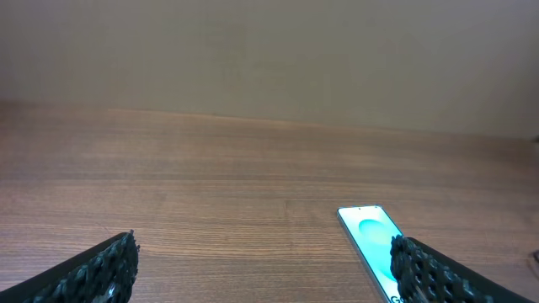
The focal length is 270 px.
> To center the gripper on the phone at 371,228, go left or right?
right
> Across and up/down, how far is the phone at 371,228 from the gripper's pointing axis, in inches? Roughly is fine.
right: 5, down: 7
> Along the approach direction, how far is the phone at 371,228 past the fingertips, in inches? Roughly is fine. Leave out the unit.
8
